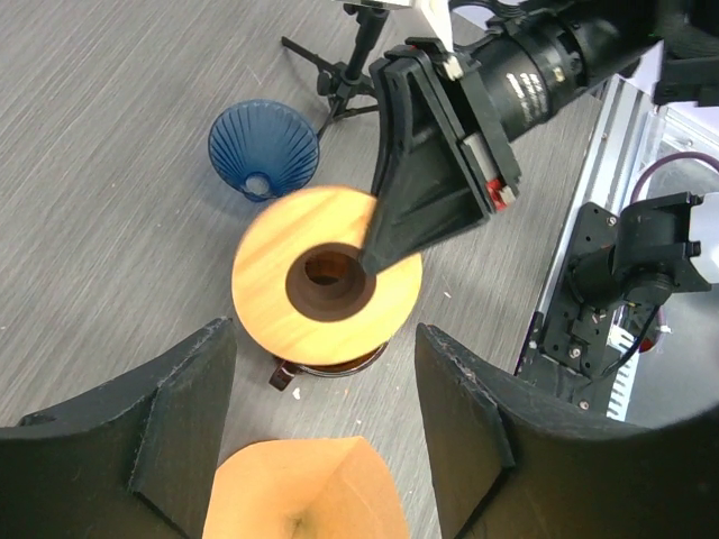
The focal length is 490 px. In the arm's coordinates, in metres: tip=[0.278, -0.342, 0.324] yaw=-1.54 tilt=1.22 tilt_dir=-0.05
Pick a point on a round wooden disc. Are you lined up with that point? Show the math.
Round wooden disc: at (319, 311)
Where the gripper would land if lowered straight down: (255, 404)
Gap right in the image ≈ 0.028 m
Gap up in the image ≈ 0.047 m
Image right, in the arm's axes = (cos(yaw), sin(yaw)) = (cos(-1.54), sin(-1.54)) = (0.031, -1.000)
Image up, in the arm's axes = (-sin(yaw), cos(yaw)) = (1.000, 0.031)
Move = gap right × image right + gap up × image up = 0.028 × (0.031, -1.000) + 0.047 × (1.000, 0.031) = (0.048, -0.027) m
New position = tip + move = (0.278, -0.342) + (0.048, -0.027) = (0.326, -0.369) m
Length of the move = √(0.048² + (-0.027)²) = 0.055 m
Lined up (within 0.02 m)? 0.055 ≥ 0.02, so no
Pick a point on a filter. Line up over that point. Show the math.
Filter: at (263, 139)
Where the gripper would land if lowered straight down: (255, 404)
Gap right in the image ≈ -0.009 m
Gap up in the image ≈ 0.236 m
Image right, in the arm's axes = (cos(yaw), sin(yaw)) = (cos(-1.54), sin(-1.54)) = (0.031, -1.000)
Image up, in the arm's axes = (-sin(yaw), cos(yaw)) = (1.000, 0.031)
Move = gap right × image right + gap up × image up = -0.009 × (0.031, -1.000) + 0.236 × (1.000, 0.031) = (0.236, 0.016) m
New position = tip + move = (0.278, -0.342) + (0.236, 0.016) = (0.514, -0.326) m
Length of the move = √(0.236² + 0.016²) = 0.237 m
Lined up before the move (within 0.02 m)? 0.237 ≥ 0.02, so no
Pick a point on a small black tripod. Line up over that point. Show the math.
Small black tripod: at (343, 81)
Where the gripper would land if lowered straight down: (255, 404)
Gap right in the image ≈ 0.062 m
Gap up in the image ≈ 0.292 m
Image right, in the arm's axes = (cos(yaw), sin(yaw)) = (cos(-1.54), sin(-1.54)) = (0.031, -1.000)
Image up, in the arm's axes = (-sin(yaw), cos(yaw)) = (1.000, 0.031)
Move = gap right × image right + gap up × image up = 0.062 × (0.031, -1.000) + 0.292 × (1.000, 0.031) = (0.294, -0.053) m
New position = tip + move = (0.278, -0.342) + (0.294, -0.053) = (0.572, -0.395) m
Length of the move = √(0.294² + (-0.053)²) = 0.299 m
Lined up before the move (within 0.02 m)? 0.299 ≥ 0.02, so no
